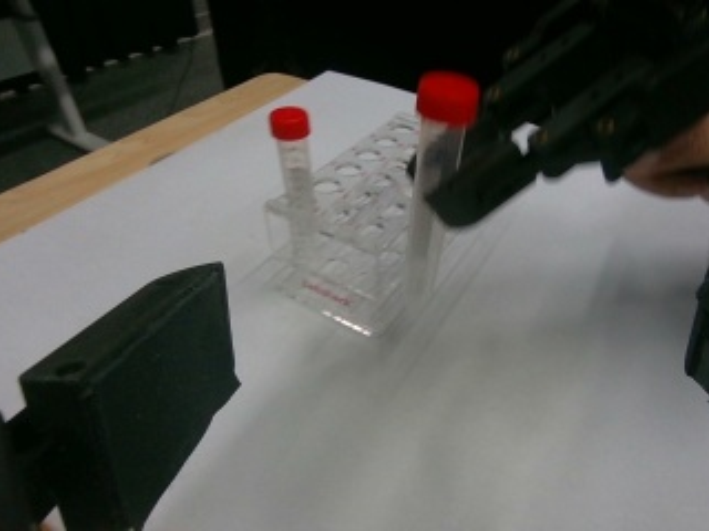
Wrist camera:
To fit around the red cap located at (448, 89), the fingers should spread 0.8 in.
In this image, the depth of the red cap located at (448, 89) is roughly 6.3 in.
